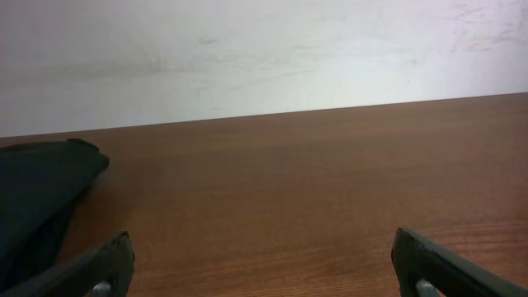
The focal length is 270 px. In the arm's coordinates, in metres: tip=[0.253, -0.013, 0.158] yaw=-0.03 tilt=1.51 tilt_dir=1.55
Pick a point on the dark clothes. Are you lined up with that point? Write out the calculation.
Dark clothes: at (37, 198)
Going straight down, the gripper lands: below the image
Error right in the image ≈ -0.228 m
Error up in the image ≈ 0.133 m
Image right, in the arm's axes = (cos(yaw), sin(yaw)) = (cos(-0.03), sin(-0.03)) = (1.000, -0.030)
Image up, in the arm's axes = (-sin(yaw), cos(yaw)) = (0.030, 1.000)
Move = error right × image right + error up × image up = -0.228 × (1.000, -0.030) + 0.133 × (0.030, 1.000) = (-0.224, 0.140) m
New position = tip + move = (0.253, -0.013) + (-0.224, 0.140) = (0.029, 0.127) m
Length of the move = √((-0.224)² + 0.140²) = 0.264 m
Lined up (within 0.02 m)? 0.264 ≥ 0.02, so no
